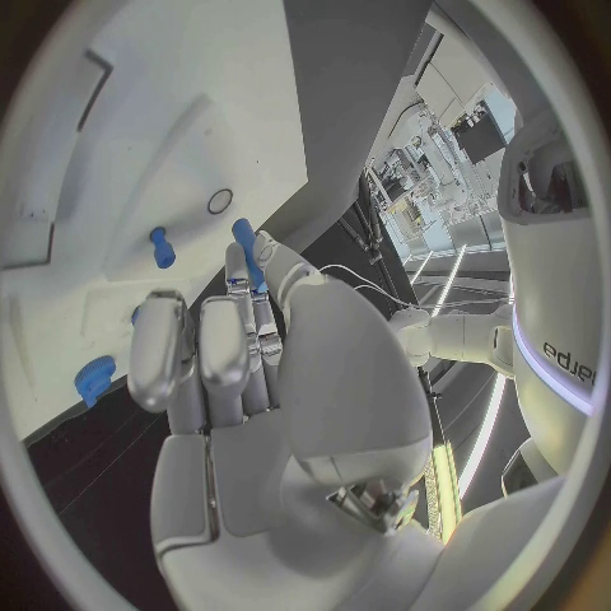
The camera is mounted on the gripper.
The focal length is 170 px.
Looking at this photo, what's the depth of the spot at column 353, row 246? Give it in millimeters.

The z-distance from the camera to the spot at column 353, row 246 is 635 mm.

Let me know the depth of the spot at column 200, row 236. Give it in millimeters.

The picture puts the spot at column 200, row 236 at a depth of 133 mm.

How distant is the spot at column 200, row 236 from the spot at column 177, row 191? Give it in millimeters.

The estimated distance from the spot at column 200, row 236 to the spot at column 177, row 191 is 55 mm.

